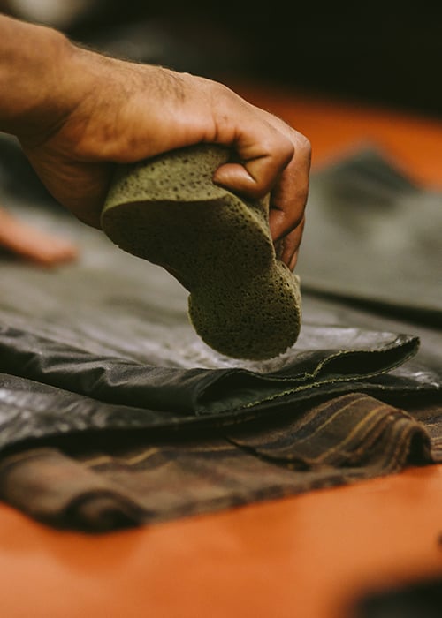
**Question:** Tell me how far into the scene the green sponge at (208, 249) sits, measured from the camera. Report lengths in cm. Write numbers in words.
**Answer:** sixty-three centimetres

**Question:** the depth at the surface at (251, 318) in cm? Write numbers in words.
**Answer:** sixty-seven centimetres

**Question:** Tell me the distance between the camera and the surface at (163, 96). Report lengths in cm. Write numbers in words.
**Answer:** sixty-three centimetres

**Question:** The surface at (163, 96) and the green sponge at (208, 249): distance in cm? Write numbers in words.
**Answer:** seven centimetres

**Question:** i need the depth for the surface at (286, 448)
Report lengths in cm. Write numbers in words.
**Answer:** sixty-three centimetres

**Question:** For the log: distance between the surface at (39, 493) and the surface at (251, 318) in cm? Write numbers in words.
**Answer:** fifteen centimetres

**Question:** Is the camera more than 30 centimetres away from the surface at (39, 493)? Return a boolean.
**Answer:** true

